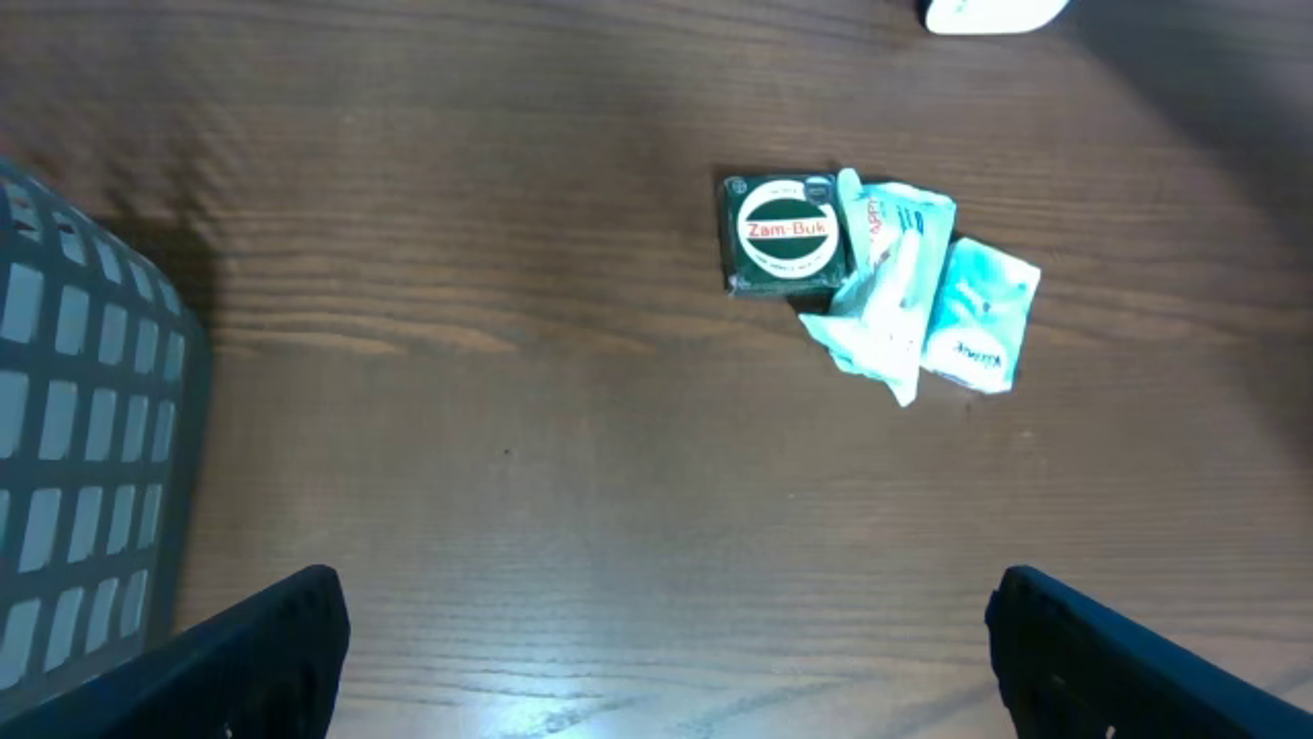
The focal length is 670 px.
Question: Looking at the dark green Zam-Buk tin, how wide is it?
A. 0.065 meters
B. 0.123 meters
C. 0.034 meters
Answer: A. 0.065 meters

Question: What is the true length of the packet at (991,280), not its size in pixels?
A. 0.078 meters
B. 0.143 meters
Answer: A. 0.078 meters

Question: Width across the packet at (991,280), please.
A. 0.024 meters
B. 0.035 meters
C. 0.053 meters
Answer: C. 0.053 meters

